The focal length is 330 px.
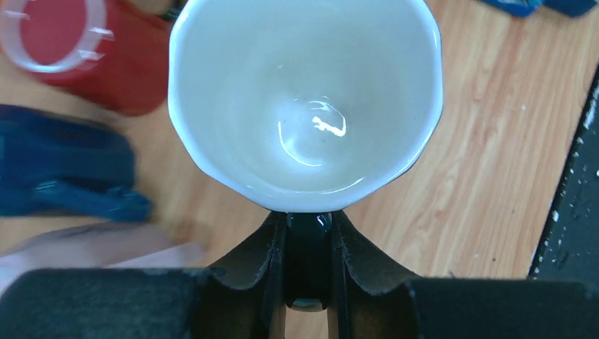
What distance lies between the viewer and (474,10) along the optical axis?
0.845 feet

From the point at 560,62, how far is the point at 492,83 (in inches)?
2.04

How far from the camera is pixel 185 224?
0.286 metres

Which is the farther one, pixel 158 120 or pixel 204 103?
pixel 158 120

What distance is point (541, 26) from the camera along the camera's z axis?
0.248 meters

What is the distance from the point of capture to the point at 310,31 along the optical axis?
0.119m

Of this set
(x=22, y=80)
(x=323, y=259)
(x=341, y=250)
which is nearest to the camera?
(x=341, y=250)

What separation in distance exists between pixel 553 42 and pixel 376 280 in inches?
11.00

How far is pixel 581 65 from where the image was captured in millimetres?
241

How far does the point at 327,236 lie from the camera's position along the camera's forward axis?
11.1 centimetres

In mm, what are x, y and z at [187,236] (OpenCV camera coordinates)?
(-95, 57, 285)

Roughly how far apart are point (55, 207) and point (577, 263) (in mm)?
367

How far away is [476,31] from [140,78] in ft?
0.867

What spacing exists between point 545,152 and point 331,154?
0.648 ft

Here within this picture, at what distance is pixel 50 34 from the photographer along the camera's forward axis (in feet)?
0.727

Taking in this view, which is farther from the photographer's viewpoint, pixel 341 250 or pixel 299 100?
pixel 299 100

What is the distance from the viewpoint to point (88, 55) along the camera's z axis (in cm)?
21.6

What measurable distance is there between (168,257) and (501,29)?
0.299 meters

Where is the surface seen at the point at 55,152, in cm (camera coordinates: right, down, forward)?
(-16.1, -1.1, 22.4)

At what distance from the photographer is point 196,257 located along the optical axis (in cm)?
25.8

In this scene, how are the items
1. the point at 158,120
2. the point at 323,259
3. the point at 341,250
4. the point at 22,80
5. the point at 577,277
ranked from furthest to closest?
the point at 22,80
the point at 158,120
the point at 577,277
the point at 323,259
the point at 341,250

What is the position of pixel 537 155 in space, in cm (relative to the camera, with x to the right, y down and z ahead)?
(17.9, -1.1, 24.2)

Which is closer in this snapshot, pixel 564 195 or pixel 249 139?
pixel 249 139
